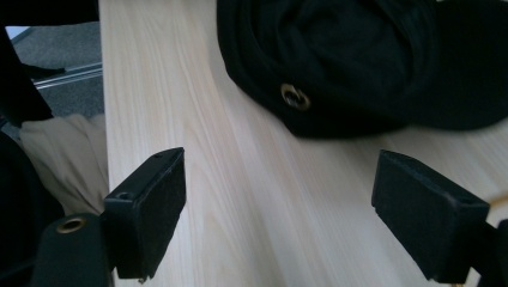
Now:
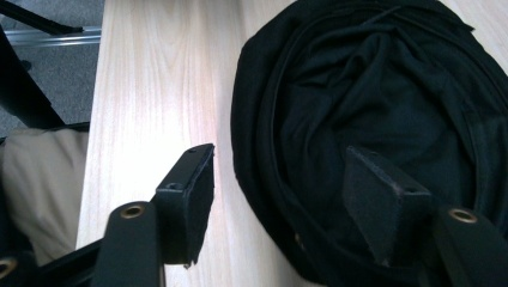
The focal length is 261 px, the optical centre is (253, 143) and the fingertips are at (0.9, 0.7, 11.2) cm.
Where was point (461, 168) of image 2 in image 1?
[400, 46]
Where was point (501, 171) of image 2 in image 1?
[427, 41]
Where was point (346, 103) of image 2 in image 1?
[303, 9]
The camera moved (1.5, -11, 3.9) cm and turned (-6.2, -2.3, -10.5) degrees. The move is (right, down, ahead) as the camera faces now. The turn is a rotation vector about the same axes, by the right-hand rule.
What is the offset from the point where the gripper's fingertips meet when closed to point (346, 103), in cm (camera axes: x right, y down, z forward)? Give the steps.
In image 1: (303, 9)
Lens distortion: small
With the camera's turn undone = (303, 9) rotated by (6.2, 2.3, 10.5) degrees = (346, -17)
Disparity in y = -17 - 103 = -120 px
Pixels from centre = -17 - 143 = -160 px
Depth = (focal length * move down - pixels from centre * move ahead) / disparity = (261 * (-11) - (-160) * 3.9) / (-120) = (-2871 - (-624)) / (-120) = -2247 / (-120) = 18.7 cm
Right of the camera = (x - centre x) * depth / focal length = (346 - 253) * 18.7 / 261 = 6.7 cm
Down from the camera = (y - centre y) * depth / focal length = (103 - 143) * 18.7 / 261 = -2.9 cm
Offset = (right, down, depth) - fingertips = (6.7, -2.9, 18.7) - (0.9, 0.7, 11.2) = (5.8, -3.6, 7.5) cm
Between the fingers? no
